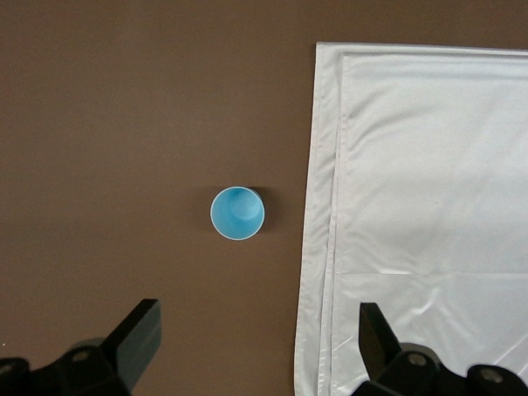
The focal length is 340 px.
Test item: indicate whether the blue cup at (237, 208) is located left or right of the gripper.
Left!

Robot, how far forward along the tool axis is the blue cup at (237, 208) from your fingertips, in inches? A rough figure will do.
Around 15 in forward.

